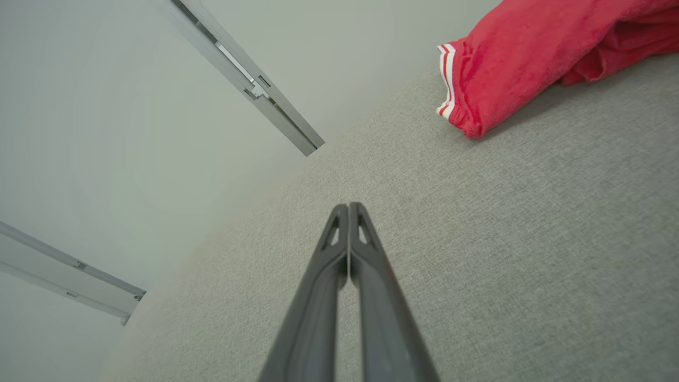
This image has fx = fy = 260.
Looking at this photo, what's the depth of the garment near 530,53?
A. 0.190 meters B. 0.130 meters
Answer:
A
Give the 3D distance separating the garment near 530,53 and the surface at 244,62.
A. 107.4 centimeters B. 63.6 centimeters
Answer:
B
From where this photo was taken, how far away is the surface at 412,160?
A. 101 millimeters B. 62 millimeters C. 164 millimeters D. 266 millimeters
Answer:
D
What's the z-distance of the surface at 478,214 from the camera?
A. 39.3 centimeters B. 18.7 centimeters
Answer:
B
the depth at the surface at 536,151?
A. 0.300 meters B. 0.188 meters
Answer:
B
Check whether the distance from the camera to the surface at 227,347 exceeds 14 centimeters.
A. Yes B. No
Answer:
A
